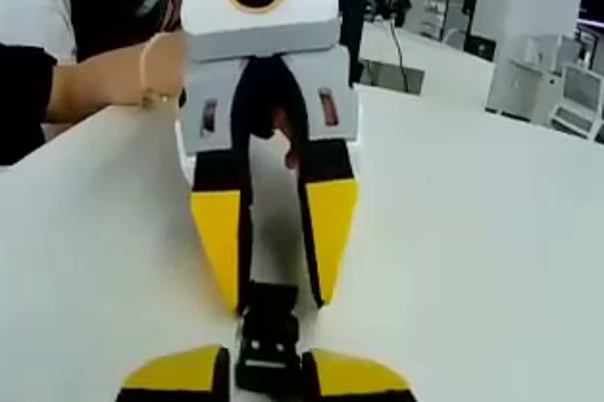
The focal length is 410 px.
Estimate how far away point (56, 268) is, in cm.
16.5
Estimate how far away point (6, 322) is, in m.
0.129
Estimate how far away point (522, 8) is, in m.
3.759
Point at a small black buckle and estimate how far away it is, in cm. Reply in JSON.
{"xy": [268, 362], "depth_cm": 12.9}
